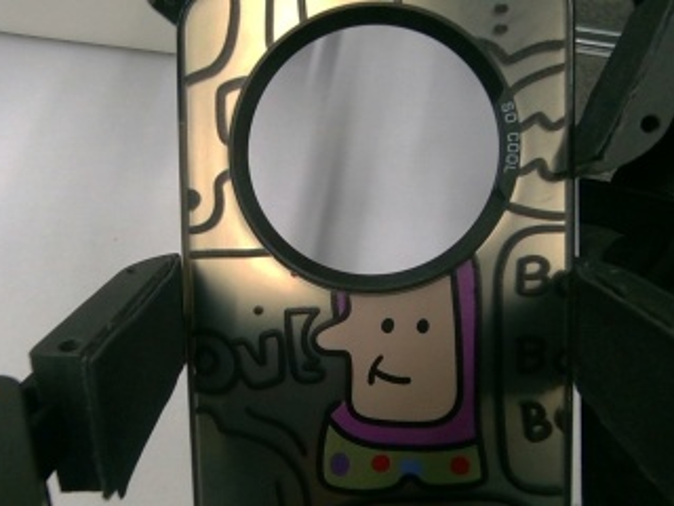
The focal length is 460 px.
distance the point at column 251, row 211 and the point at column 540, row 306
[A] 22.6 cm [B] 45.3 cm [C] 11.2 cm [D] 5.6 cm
D

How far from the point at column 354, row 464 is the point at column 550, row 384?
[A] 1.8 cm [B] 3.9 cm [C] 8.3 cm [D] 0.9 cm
B

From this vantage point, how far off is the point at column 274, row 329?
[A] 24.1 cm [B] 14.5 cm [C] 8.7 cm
C

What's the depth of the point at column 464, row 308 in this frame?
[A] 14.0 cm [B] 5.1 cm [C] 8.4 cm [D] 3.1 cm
C

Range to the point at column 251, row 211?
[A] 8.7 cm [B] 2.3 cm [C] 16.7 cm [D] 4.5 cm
A

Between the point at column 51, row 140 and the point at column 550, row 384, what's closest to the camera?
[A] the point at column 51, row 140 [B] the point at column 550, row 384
B

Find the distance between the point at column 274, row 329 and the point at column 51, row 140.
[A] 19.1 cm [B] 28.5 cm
A

